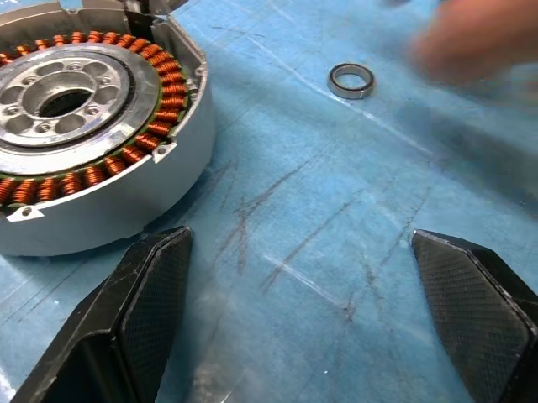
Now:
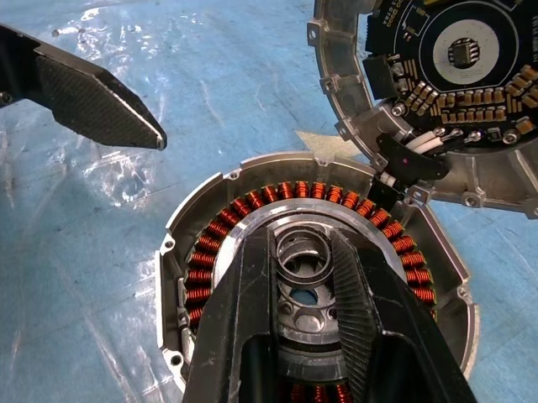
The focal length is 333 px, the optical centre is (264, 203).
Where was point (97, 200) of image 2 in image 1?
out of view
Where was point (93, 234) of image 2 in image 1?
out of view
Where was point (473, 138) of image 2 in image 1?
out of view
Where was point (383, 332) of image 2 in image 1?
on the gripper
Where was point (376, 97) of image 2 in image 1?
out of view
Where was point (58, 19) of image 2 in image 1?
out of view
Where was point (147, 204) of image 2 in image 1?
out of view
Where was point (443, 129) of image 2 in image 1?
out of view
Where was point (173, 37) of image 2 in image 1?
out of view
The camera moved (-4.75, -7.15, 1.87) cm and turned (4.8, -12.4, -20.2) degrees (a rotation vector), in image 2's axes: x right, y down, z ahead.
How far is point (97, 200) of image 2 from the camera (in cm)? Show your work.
In image 1: out of view, so can't triangulate
Estimated depth ≈ 15.5 cm
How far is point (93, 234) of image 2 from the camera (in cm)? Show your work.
In image 1: out of view, so can't triangulate
Estimated depth ≈ 14.5 cm
